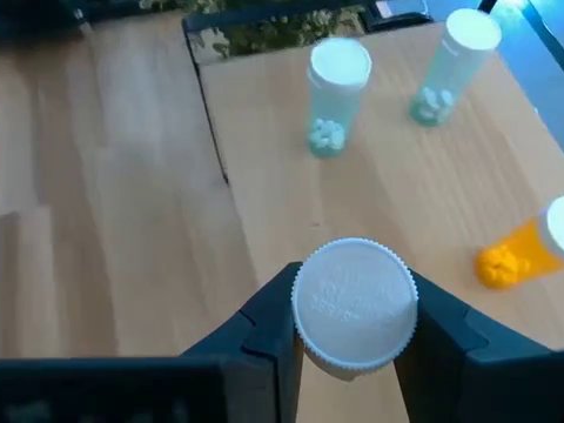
From the camera's point of view, is the white cap at [355, 300] or pixel [322, 236] farther away? Pixel [322, 236]
In terms of distance from the camera, does pixel [457, 304] exceed pixel [109, 389]? Yes
Quick one: depth of pixel [303, 220]? 7.8 in
Which is the far one, pixel [275, 192] or pixel [8, 84]? Pixel [8, 84]
What's the distance from my viewpoint to pixel [404, 356]? 3.3 in
